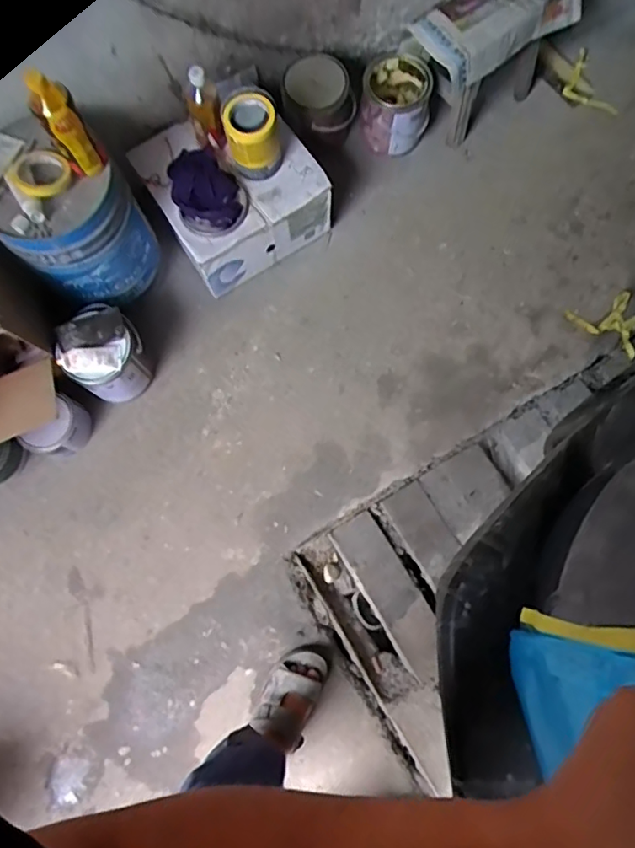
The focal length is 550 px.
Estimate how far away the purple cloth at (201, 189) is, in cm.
114.3
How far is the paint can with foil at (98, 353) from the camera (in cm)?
110.8
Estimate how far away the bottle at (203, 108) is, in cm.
110.6
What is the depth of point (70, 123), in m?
0.828
